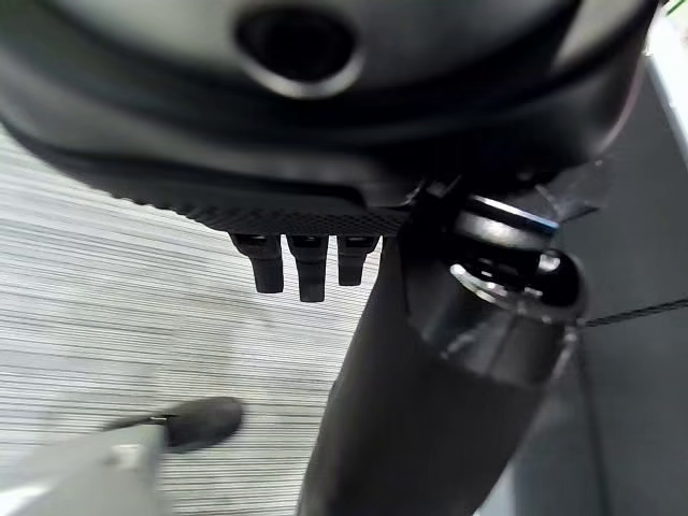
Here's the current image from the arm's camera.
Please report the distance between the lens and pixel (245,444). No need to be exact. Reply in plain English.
The estimated depth of pixel (245,444) from the camera is 53 cm.
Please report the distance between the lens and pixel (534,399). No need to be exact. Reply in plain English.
The estimated depth of pixel (534,399) from the camera is 7 cm.
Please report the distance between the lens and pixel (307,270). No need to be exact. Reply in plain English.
The estimated depth of pixel (307,270) from the camera is 16 cm.
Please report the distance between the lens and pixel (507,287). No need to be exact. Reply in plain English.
The estimated depth of pixel (507,287) from the camera is 7 cm.
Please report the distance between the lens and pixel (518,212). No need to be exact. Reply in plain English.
The estimated depth of pixel (518,212) from the camera is 6 cm.
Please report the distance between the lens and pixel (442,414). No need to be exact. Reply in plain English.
The estimated depth of pixel (442,414) from the camera is 7 cm.
